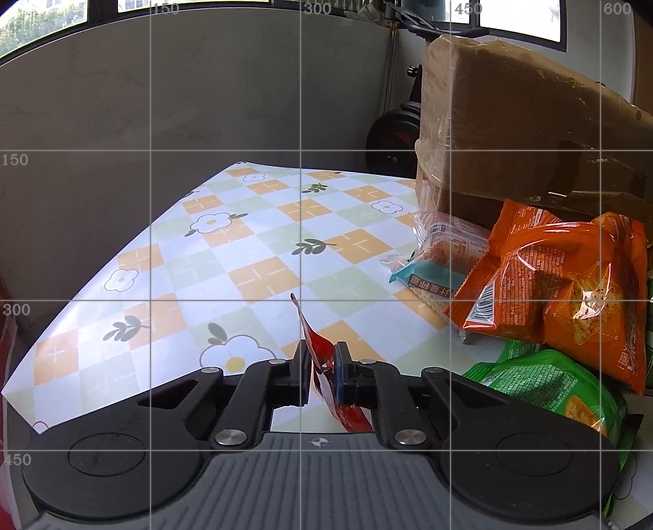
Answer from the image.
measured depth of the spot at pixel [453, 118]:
19 cm
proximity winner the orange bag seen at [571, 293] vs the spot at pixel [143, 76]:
the orange bag seen at [571, 293]
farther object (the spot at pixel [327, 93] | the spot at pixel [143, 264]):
the spot at pixel [327, 93]
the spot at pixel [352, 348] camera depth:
20 cm
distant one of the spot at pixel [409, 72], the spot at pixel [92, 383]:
the spot at pixel [409, 72]
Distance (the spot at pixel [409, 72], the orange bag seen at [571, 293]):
110 cm
